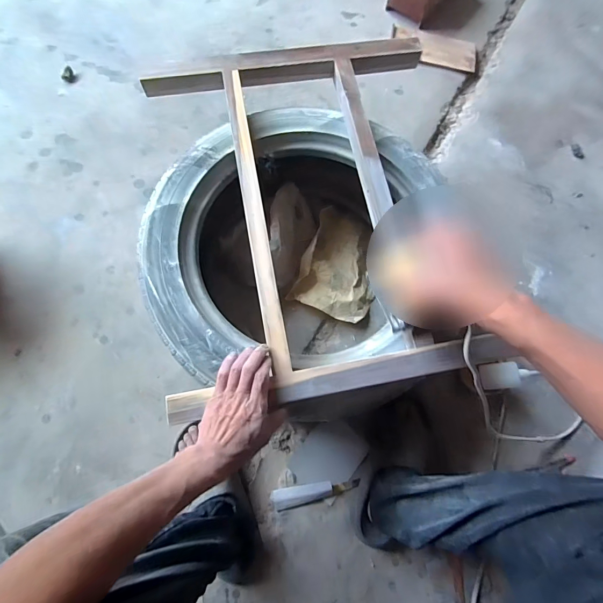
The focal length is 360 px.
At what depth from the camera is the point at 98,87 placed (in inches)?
39.47

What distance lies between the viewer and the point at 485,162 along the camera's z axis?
93.8 cm

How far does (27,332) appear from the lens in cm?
77.4

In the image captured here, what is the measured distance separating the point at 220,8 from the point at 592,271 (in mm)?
1270

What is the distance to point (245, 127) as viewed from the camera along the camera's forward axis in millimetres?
640

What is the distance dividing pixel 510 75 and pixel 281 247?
2.993 ft

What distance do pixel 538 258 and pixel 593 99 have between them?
1.962ft

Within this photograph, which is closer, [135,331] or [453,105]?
[135,331]

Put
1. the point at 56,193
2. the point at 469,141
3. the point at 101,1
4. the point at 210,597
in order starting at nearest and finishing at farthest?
the point at 210,597 → the point at 56,193 → the point at 469,141 → the point at 101,1

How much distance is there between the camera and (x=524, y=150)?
3.173 feet

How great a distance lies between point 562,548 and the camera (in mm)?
420

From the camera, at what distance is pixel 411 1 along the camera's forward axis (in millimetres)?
1033

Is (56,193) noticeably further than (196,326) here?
Yes

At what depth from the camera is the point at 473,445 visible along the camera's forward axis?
2.474 feet

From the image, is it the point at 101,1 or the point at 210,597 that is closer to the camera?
the point at 210,597

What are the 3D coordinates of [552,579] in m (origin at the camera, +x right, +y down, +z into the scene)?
(0.274, 0.304, 0.390)

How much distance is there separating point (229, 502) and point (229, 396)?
0.260m

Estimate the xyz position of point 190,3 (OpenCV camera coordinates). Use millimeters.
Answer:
(-339, -910, 1091)

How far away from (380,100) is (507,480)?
3.105 ft

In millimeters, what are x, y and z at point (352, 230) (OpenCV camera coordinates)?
(121, -170, 852)

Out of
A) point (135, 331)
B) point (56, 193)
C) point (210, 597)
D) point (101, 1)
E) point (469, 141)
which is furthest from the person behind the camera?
point (101, 1)

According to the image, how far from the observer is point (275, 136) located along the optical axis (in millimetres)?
691

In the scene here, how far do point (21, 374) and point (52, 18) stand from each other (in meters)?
1.077
